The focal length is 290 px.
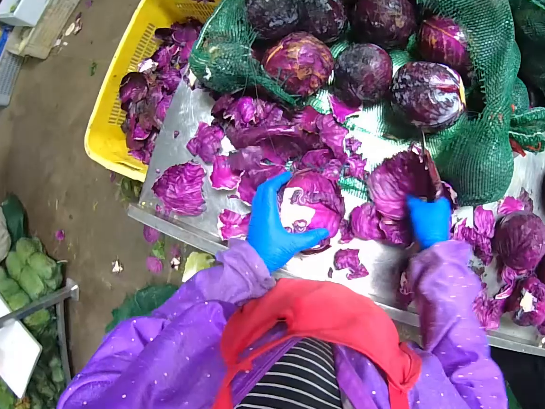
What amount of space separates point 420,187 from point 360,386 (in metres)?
0.341

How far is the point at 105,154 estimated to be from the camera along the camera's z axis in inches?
32.57

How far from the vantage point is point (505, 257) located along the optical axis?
40.0 cm

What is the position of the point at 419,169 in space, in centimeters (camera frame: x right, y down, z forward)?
(23.3, -5.9, 42.2)

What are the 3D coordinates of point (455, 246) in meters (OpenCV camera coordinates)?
(0.254, 0.058, 0.345)

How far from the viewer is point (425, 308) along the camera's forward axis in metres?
0.351

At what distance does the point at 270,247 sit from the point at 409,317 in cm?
30.0

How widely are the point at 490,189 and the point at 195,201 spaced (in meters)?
0.500

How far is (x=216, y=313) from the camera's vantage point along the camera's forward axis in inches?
11.50

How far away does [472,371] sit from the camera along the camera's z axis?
250 mm

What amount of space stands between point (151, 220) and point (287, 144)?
11.08 inches

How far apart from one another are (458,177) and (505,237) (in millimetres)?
165

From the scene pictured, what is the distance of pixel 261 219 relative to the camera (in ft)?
1.328

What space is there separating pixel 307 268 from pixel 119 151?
0.734 metres

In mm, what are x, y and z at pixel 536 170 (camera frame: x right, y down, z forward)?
(558, -86, 431)

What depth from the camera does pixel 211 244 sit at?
49.0 cm

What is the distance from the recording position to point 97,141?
2.654 ft

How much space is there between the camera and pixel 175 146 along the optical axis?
527 millimetres
